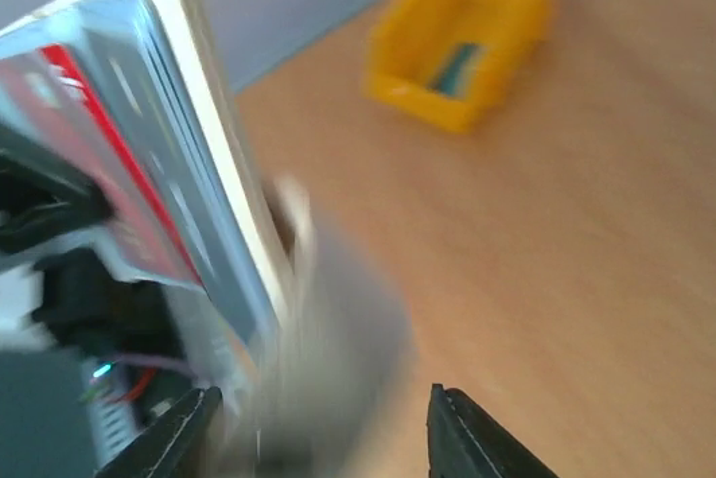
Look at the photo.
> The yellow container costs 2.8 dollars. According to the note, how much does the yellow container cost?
It costs 2.8 dollars.
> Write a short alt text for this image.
Blurred close-up of a gripper above a brown surface with a yellow bin nearby.
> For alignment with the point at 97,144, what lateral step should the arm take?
Left 6.9 centimeters.
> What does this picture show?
A blurry view from a gripper's camera shows its dark fingers over a brown wood-like surface, with a yellow container at the top and a cluttered stack of bluish and red items on the left.
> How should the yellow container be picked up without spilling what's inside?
Grip it gently and keep it level.
